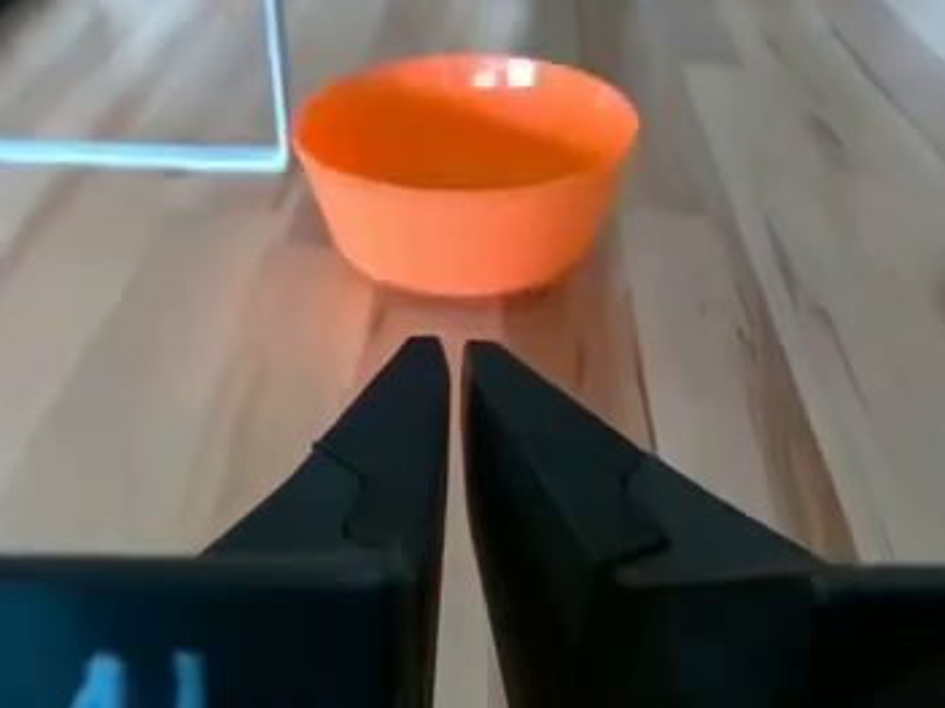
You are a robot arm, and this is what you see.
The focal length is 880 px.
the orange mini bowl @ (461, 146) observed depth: 32.9 centimetres
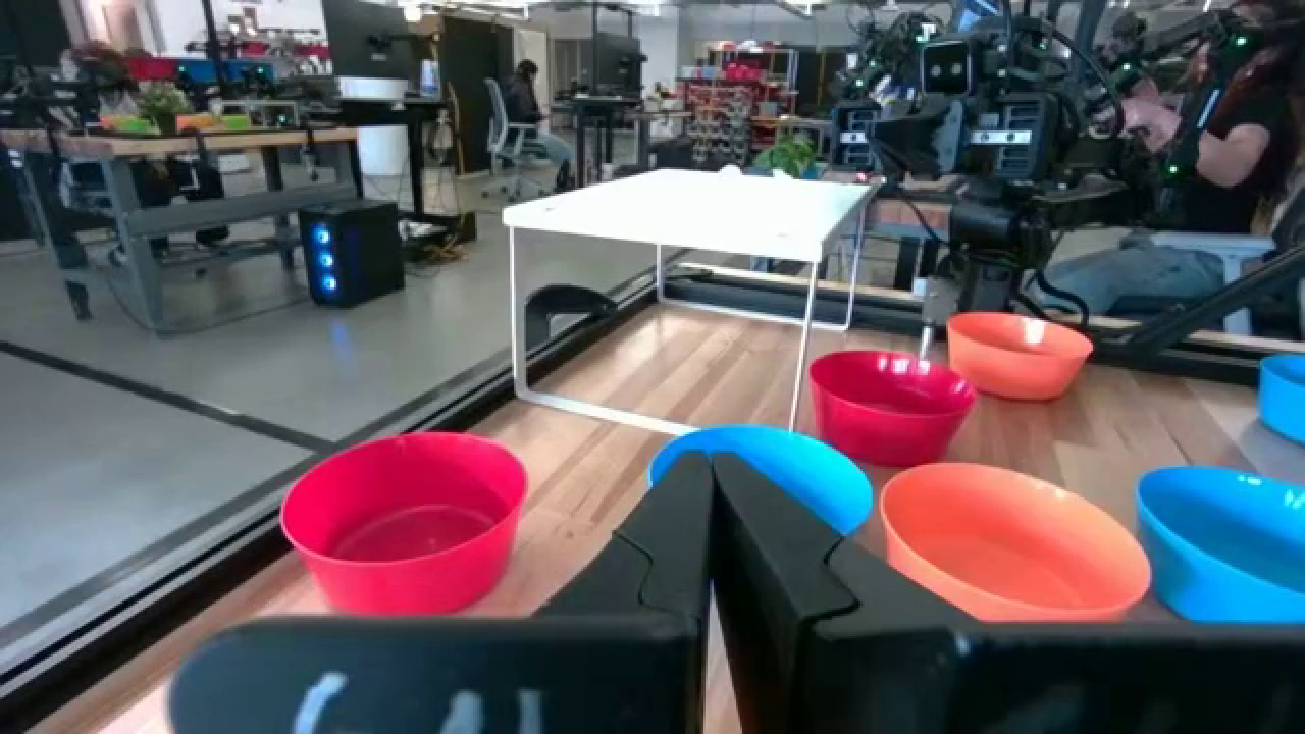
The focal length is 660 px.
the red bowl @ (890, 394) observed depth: 52.8 centimetres
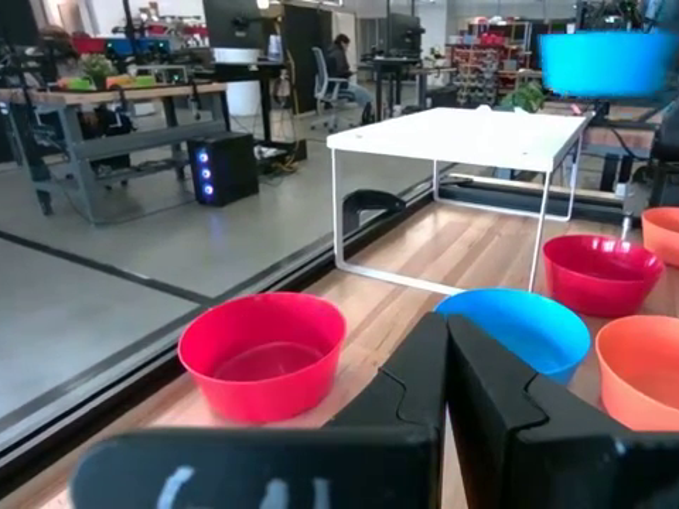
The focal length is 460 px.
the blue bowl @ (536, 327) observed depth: 38.5 centimetres
